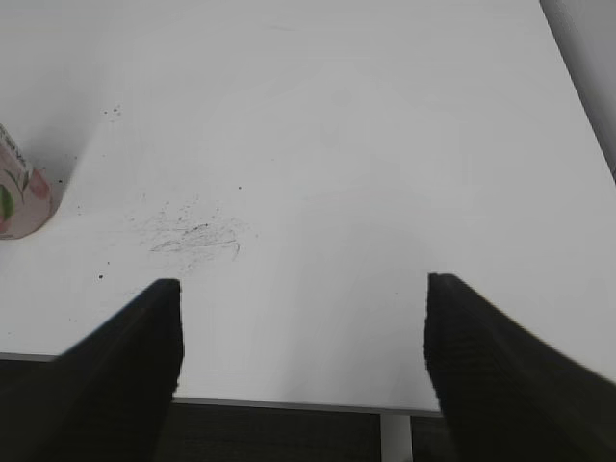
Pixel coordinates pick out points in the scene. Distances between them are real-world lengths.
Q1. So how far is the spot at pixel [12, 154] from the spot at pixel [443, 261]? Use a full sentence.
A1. The straight-line distance between the spot at pixel [12, 154] and the spot at pixel [443, 261] is 33.7 centimetres.

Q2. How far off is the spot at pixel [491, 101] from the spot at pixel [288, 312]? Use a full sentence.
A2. The distance of the spot at pixel [288, 312] from the spot at pixel [491, 101] is about 30.8 centimetres.

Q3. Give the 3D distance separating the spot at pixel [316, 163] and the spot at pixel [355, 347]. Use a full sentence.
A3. Measured point to point, the spot at pixel [316, 163] and the spot at pixel [355, 347] are 17.9 centimetres apart.

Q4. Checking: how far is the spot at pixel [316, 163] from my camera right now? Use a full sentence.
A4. From the viewpoint of this photo, the spot at pixel [316, 163] is 44.3 centimetres away.

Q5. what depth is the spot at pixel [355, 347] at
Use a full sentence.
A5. The range from the camera to the spot at pixel [355, 347] is 34.0 centimetres.

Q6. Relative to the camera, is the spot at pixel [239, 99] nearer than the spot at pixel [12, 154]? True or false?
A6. False

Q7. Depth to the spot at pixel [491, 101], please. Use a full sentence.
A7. The camera is separated from the spot at pixel [491, 101] by 48.9 centimetres.

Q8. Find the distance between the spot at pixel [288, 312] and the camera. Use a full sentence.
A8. Seen from the camera, the spot at pixel [288, 312] lies at a depth of 35.6 centimetres.

